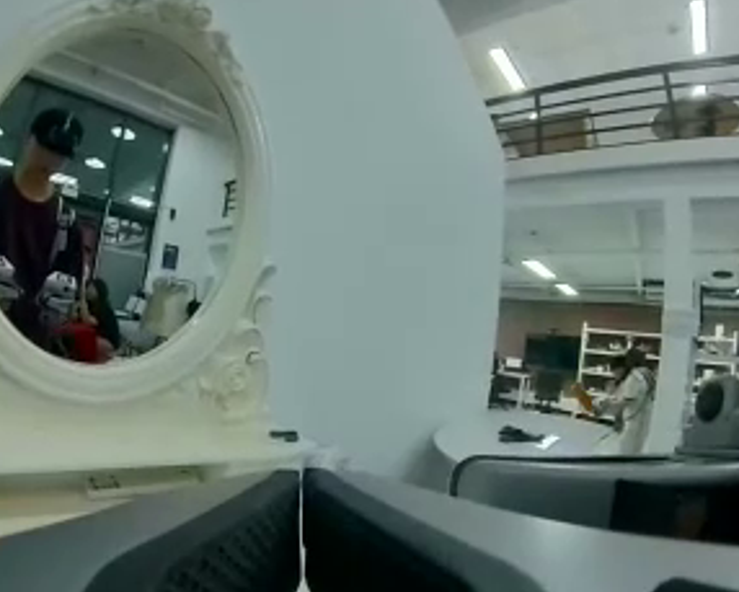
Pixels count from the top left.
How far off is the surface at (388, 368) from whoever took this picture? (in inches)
Roughly 45.7 in.
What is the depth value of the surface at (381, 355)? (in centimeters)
Roughly 112.1 cm.
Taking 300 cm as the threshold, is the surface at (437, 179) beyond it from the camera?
No.
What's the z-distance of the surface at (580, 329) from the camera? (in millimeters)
Roughly 5819 mm.
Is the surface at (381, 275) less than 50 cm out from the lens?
No.
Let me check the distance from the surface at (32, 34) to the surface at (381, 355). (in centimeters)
Roughly 106.0 cm.
